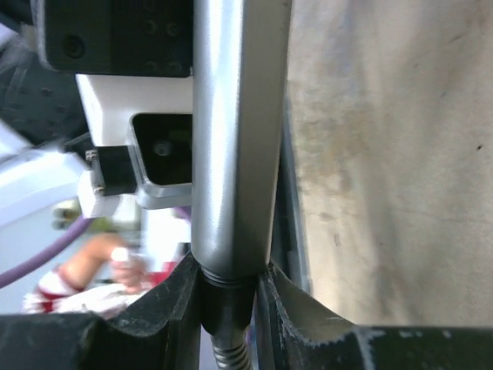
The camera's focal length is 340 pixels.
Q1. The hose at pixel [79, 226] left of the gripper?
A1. yes

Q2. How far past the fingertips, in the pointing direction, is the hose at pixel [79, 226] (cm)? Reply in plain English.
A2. Ignoring sideways offset, the hose at pixel [79, 226] is ahead of the fingertips along the tool axis by 3.5cm.

